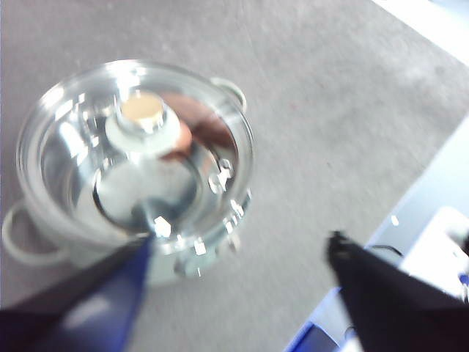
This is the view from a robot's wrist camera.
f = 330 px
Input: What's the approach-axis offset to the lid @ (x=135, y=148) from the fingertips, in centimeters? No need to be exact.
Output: ~20 centimeters
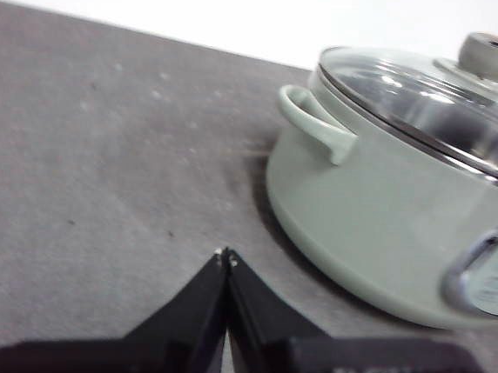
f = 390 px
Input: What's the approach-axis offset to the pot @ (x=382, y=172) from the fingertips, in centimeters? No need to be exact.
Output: ~12 centimeters
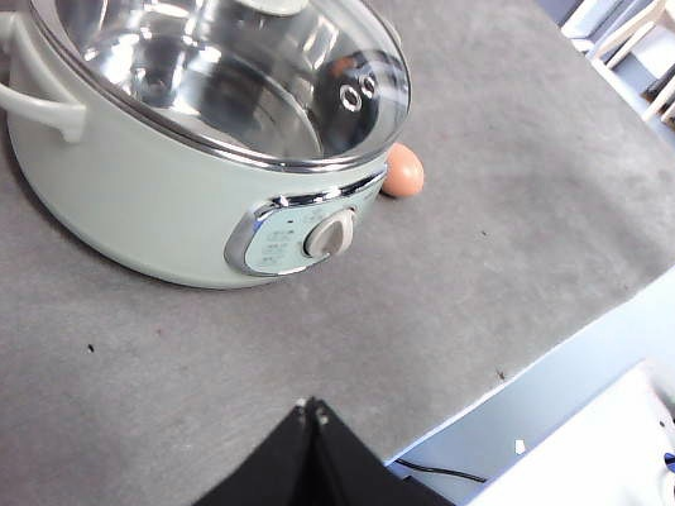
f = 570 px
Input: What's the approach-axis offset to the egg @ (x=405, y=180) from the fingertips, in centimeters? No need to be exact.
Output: ~42 centimeters
